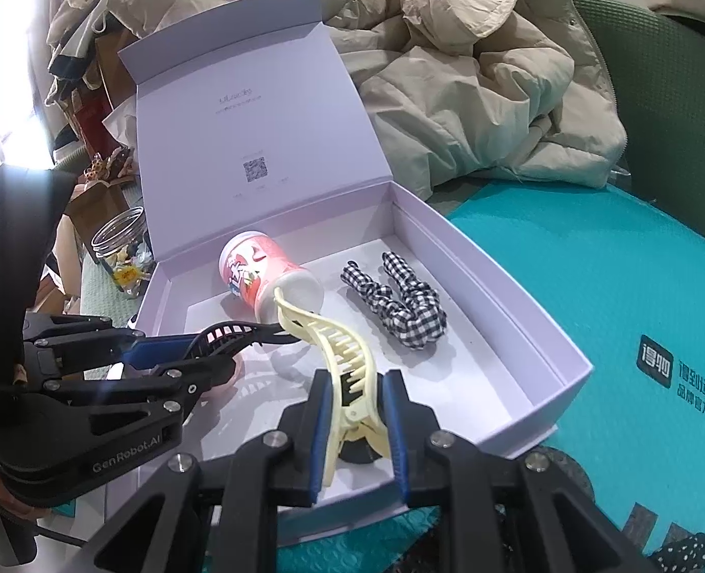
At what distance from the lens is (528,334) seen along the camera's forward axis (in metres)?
0.139

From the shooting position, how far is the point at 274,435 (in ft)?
0.254

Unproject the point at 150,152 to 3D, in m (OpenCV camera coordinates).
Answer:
(-0.197, -0.132, 0.240)

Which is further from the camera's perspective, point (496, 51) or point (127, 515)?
point (496, 51)

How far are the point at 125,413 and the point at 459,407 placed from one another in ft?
0.524

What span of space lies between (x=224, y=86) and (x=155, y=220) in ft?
0.492

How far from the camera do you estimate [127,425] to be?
8.3 cm

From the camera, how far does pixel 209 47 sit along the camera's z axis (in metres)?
0.244

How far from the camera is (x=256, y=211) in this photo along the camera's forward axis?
0.820 feet

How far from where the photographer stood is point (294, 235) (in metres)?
0.267

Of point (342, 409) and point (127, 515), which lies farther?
point (342, 409)

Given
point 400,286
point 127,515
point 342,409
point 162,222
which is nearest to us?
point 127,515

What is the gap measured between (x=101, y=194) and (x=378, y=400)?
0.482 m

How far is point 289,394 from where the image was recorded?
0.184 metres

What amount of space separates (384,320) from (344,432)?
0.310 ft

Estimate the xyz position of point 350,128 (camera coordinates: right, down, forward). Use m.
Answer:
(-0.002, -0.143, 0.260)

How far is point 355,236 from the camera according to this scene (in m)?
0.285
